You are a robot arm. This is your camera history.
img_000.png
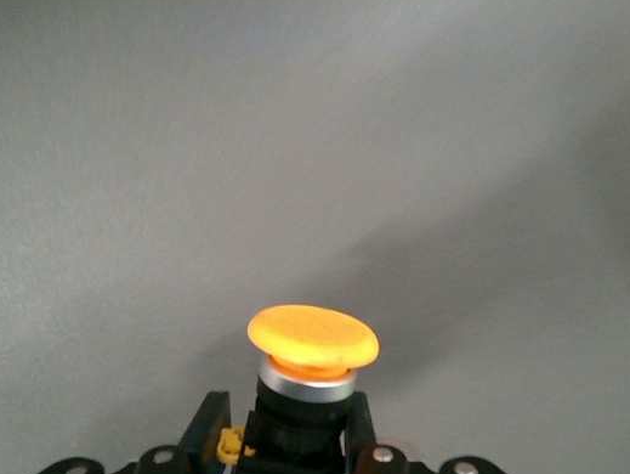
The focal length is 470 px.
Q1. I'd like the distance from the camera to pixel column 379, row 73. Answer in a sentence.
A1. Pixel column 379, row 73 has a depth from the camera of 8.1 inches.

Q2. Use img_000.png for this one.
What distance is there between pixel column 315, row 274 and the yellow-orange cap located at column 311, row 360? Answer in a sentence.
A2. The yellow-orange cap located at column 311, row 360 lies at a distance from pixel column 315, row 274 of about 3.6 inches.

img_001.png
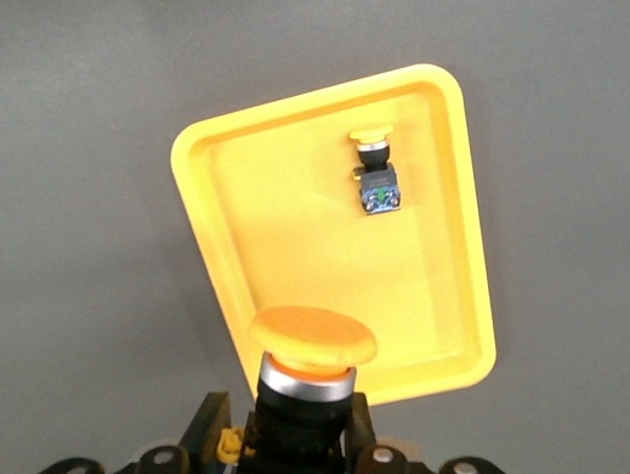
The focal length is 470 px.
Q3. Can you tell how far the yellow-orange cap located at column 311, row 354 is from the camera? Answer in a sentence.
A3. Measured from the camera, the yellow-orange cap located at column 311, row 354 is 5.0 inches away.

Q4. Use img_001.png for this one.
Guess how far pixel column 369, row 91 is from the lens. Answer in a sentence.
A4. Pixel column 369, row 91 lies at roughly 16.3 inches from the camera.

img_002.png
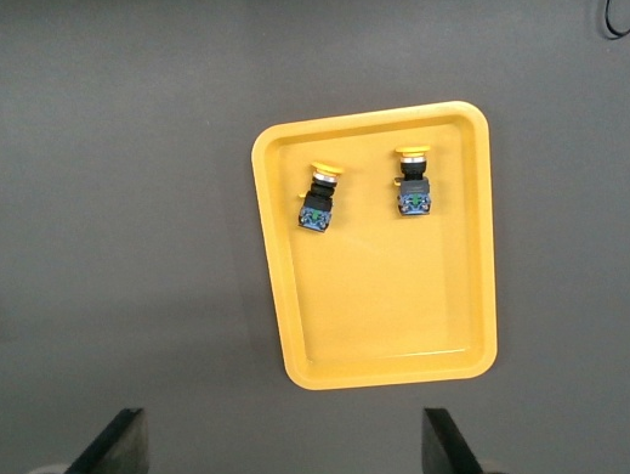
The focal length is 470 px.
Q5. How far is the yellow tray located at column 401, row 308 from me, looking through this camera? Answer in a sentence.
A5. The yellow tray located at column 401, row 308 lies at roughly 23.5 inches from the camera.

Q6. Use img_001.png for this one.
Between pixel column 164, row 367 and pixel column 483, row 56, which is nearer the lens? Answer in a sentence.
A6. In the comparison between pixel column 483, row 56 and pixel column 164, row 367, the closer to the camera is pixel column 483, row 56.

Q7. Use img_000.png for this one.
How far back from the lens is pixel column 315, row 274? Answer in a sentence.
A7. In camera coordinates, pixel column 315, row 274 has a depth of 8.6 inches.

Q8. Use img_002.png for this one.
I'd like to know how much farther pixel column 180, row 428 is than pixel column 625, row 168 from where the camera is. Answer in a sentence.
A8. Subtracting the depth of pixel column 625, row 168 from that of pixel column 180, row 428 gives 4.6 inches.

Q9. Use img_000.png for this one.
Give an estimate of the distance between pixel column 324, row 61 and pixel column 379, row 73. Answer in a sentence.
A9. distance from pixel column 324, row 61 to pixel column 379, row 73 is roughly 0.9 inches

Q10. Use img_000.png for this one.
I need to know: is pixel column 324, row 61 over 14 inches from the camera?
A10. No

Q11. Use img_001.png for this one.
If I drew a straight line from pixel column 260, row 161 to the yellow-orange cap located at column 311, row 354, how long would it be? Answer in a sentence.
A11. The actual distance between pixel column 260, row 161 and the yellow-orange cap located at column 311, row 354 is close to 13.7 inches.

